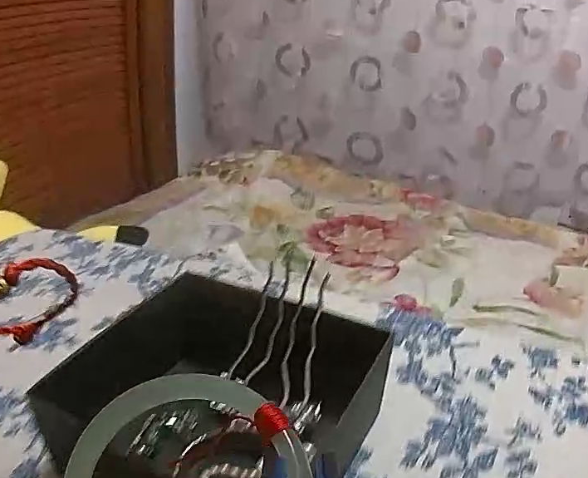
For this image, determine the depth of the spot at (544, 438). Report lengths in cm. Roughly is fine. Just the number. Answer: 25
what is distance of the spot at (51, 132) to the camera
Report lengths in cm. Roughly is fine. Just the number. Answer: 108
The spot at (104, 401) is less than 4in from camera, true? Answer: No.
